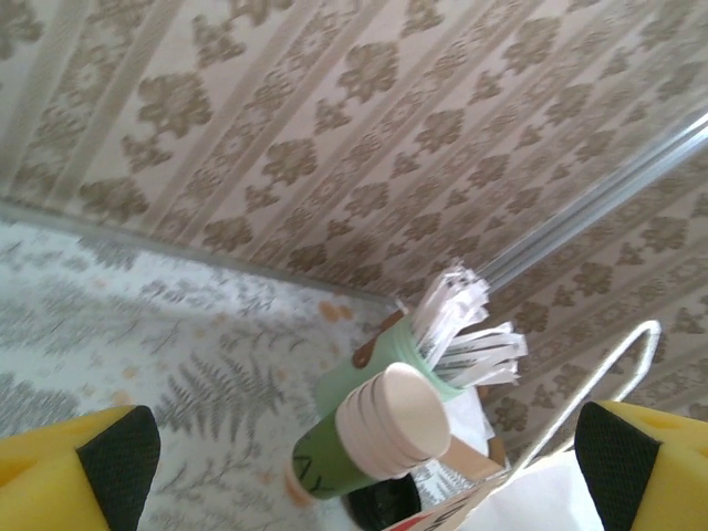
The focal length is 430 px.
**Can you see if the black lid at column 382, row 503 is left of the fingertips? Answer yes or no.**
no

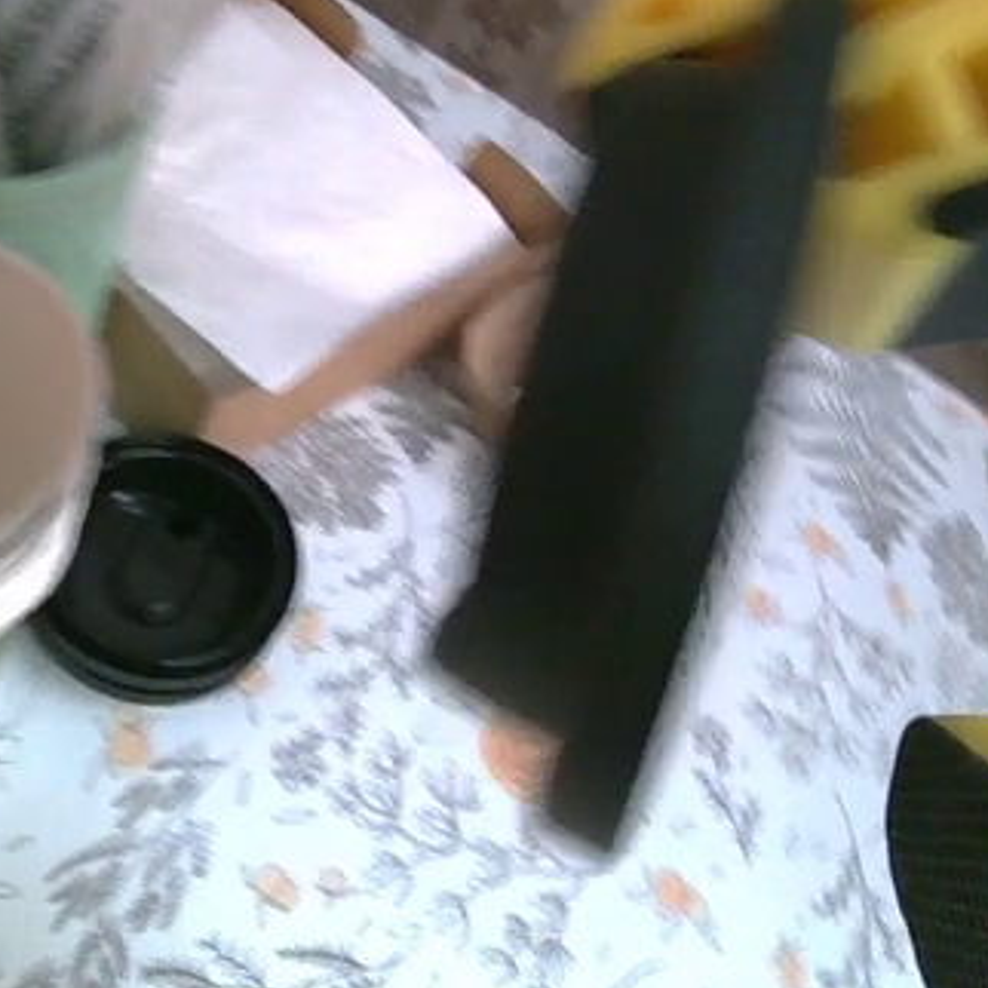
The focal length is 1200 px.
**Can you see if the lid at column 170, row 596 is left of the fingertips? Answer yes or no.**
yes

